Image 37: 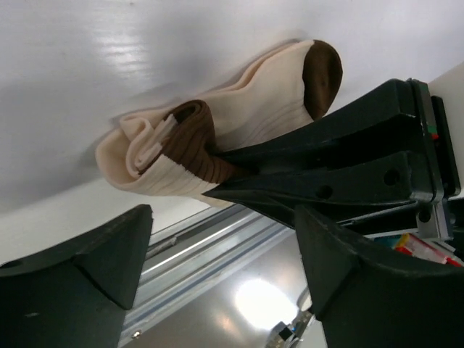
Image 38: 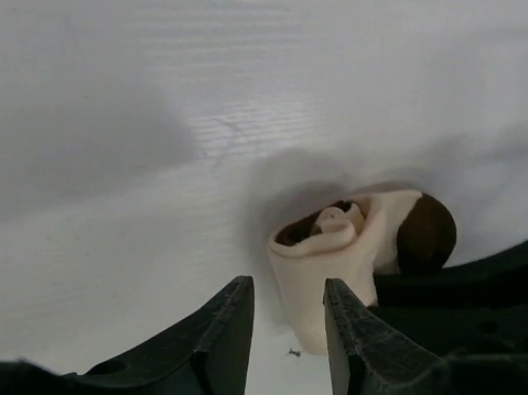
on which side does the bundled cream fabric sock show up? right
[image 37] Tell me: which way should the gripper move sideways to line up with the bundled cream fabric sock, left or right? left
